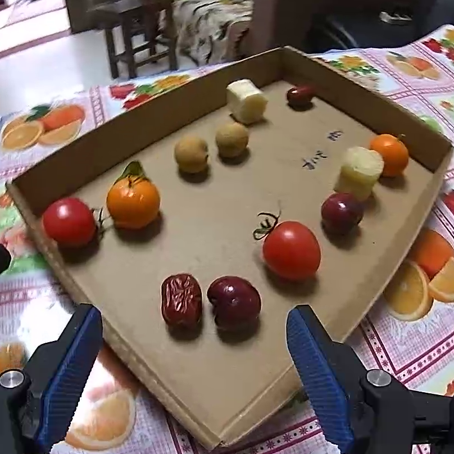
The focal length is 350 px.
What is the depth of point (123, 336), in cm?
18.2
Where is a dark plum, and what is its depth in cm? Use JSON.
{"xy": [234, 303], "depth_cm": 17.0}
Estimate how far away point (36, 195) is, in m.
0.229
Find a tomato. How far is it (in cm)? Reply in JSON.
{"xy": [291, 250], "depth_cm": 18.2}
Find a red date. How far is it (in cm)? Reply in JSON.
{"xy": [182, 300], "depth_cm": 17.6}
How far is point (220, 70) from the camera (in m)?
0.293
